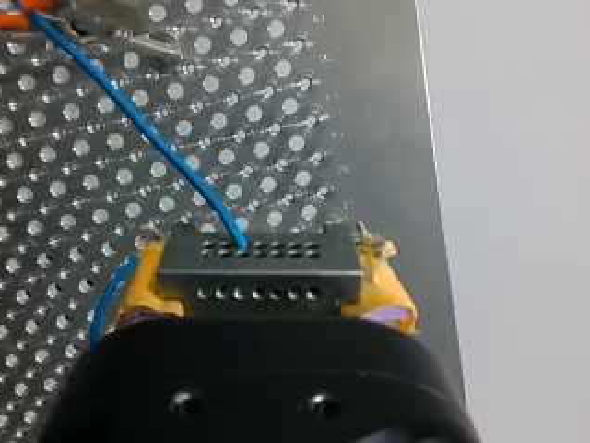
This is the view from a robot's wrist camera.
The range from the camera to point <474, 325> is 13.6 inches.
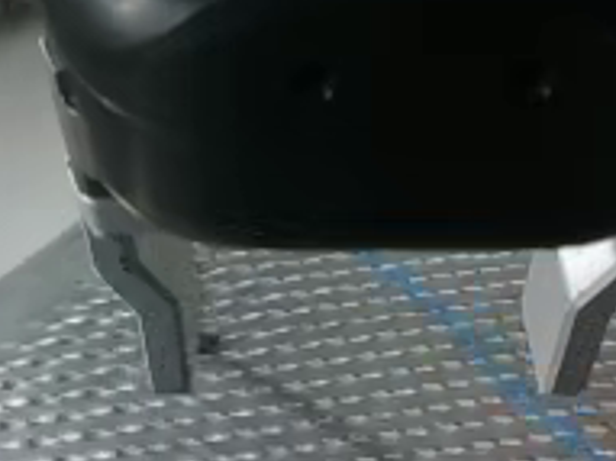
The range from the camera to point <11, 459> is 18.4 inches.
